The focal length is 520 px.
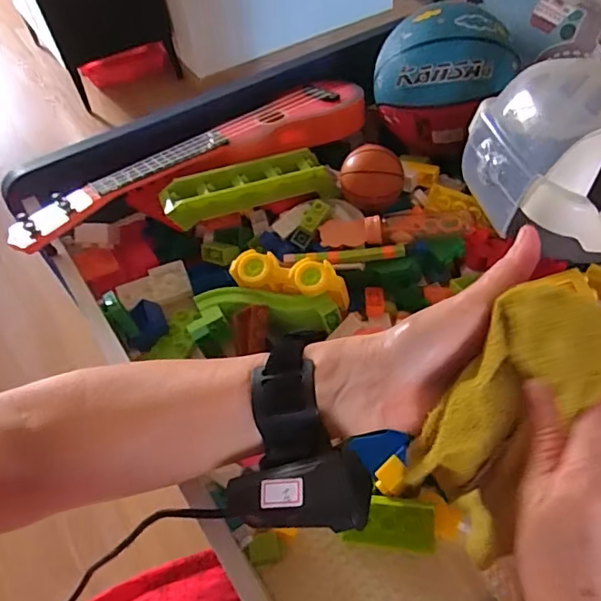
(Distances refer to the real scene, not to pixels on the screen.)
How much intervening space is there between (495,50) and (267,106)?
0.764 ft

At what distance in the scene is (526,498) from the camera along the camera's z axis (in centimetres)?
23.3

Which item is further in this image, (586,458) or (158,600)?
(158,600)

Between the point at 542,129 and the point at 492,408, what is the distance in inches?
14.07

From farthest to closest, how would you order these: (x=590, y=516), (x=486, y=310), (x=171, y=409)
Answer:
(x=171, y=409), (x=486, y=310), (x=590, y=516)

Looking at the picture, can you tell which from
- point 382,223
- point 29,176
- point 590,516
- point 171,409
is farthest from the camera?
point 29,176

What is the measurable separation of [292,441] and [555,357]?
14.3 cm

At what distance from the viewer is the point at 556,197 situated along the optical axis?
0.366 m

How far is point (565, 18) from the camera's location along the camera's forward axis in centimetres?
51.1

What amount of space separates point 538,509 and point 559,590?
0.109 ft

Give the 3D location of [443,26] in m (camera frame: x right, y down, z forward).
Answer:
(0.133, -0.253, 0.469)

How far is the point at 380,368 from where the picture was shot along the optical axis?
11.06 inches

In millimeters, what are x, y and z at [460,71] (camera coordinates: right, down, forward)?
(148, -211, 466)

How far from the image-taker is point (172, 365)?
1.058ft

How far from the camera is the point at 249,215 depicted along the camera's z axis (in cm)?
51.9

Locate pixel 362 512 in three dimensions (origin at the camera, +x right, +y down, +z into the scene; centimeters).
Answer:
(3.2, 10.6, 25.9)

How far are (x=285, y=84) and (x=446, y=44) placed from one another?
0.203 m

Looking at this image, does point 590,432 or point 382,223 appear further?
point 382,223

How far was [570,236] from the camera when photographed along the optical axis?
37.4 centimetres

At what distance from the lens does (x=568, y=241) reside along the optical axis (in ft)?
1.246

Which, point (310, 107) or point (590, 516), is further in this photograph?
point (310, 107)

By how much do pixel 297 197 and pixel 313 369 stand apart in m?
0.254

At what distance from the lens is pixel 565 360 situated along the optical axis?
8.93 inches
